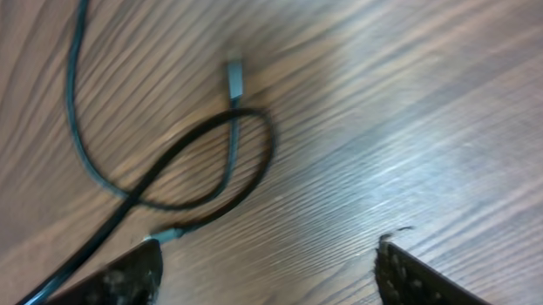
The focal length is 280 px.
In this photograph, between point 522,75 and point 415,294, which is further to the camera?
point 522,75

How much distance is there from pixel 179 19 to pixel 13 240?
244 mm

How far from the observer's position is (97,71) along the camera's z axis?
0.179m

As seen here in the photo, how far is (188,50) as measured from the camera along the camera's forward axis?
0.171 meters

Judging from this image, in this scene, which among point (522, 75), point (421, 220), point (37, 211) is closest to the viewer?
point (522, 75)

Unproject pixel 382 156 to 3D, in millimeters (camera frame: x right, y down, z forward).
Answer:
(74, 3, 188)

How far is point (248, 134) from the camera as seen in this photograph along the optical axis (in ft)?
0.621

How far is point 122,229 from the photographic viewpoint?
23.0cm

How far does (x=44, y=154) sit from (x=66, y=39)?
0.089 metres

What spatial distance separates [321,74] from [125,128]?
0.136 m

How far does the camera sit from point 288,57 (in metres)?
0.168

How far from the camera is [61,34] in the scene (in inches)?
6.77

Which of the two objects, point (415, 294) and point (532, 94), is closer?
point (415, 294)

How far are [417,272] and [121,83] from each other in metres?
0.189

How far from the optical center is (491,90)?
16.7cm

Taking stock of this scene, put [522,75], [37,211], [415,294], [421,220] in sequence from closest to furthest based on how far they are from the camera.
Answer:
1. [415,294]
2. [522,75]
3. [421,220]
4. [37,211]

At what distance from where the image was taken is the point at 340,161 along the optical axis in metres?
0.192

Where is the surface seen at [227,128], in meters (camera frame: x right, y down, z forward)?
(-0.030, -0.016, 0.189)

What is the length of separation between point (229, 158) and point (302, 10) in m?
0.103

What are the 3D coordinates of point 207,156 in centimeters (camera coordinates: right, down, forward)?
(-4.4, 0.3, 19.8)

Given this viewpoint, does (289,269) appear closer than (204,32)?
No

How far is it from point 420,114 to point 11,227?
33.2cm

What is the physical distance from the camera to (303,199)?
0.677ft
